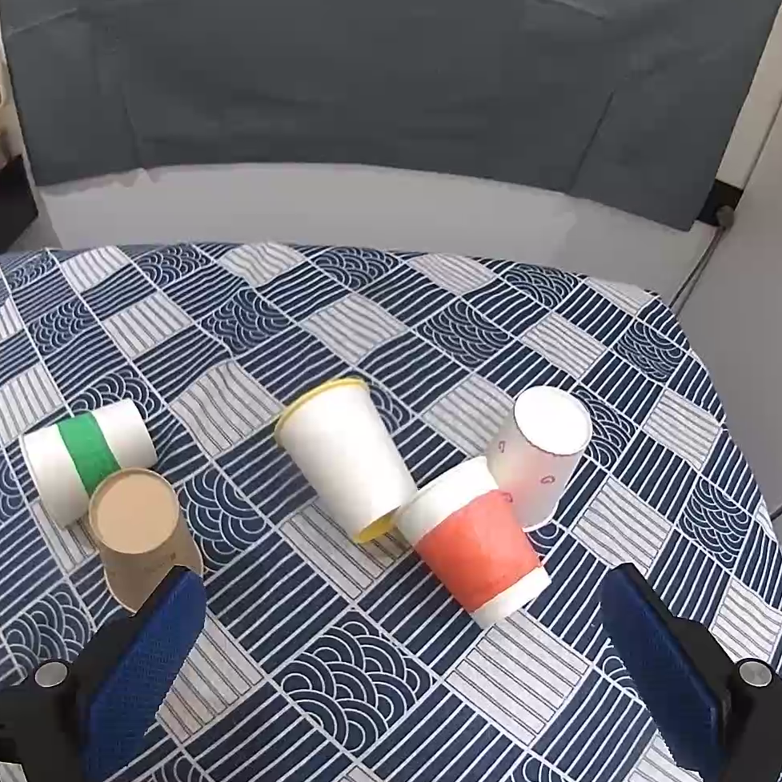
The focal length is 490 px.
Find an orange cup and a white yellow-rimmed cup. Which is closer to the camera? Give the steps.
Orange cup: pixel (483, 549), depth ~ 27.1 cm
White yellow-rimmed cup: pixel (346, 461), depth ~ 29.9 cm
Depths: 27.1 < 29.9
Closer: orange cup
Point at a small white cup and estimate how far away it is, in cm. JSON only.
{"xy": [539, 453], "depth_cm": 28.3}
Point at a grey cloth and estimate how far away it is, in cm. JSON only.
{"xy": [382, 45], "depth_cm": 49.4}
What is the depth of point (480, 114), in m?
0.579
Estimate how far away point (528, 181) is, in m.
0.664
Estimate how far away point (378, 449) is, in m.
0.305
